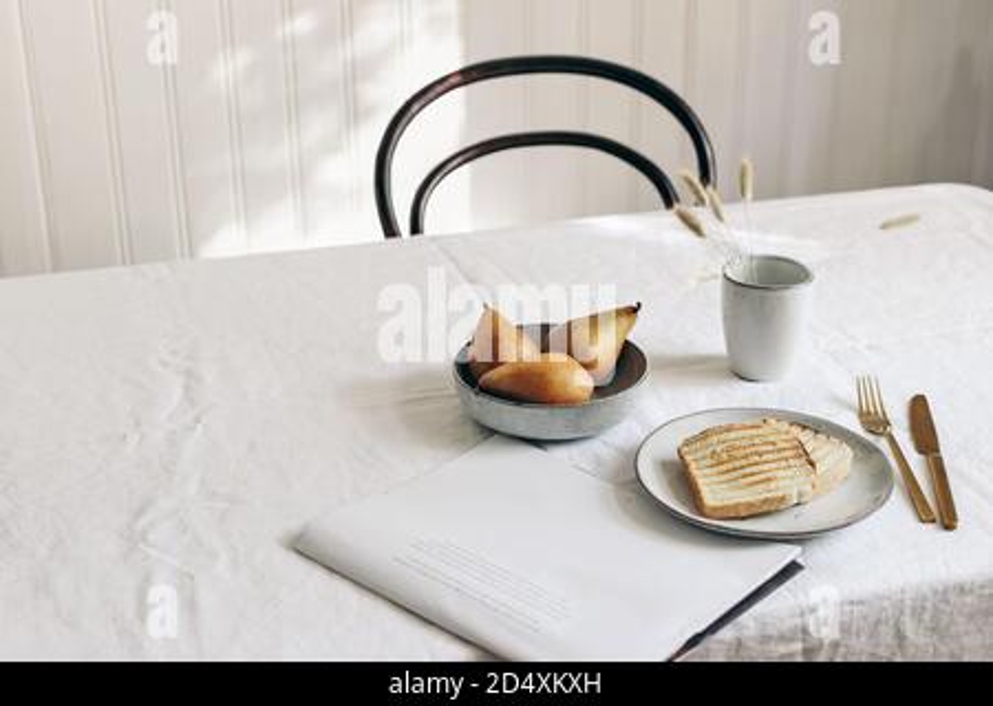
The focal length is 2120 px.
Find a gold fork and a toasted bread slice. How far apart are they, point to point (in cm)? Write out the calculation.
Gold fork: pixel (885, 431), depth ≈ 180.4 cm
Toasted bread slice: pixel (762, 466), depth ≈ 167.7 cm
Gap across the image ≈ 12.3 cm
Depth gap = 180.4 - 167.7 = 12.7 cm
Total distance = √(gap across the image² + depth gap²) = √(12.3² + 12.7²) = 17.7 cm
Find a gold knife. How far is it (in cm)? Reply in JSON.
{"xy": [932, 460], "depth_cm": 174.7}
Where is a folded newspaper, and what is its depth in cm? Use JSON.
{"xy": [543, 561], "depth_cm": 160.1}
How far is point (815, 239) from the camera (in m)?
2.294
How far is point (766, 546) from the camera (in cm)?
161.8
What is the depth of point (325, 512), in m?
1.674
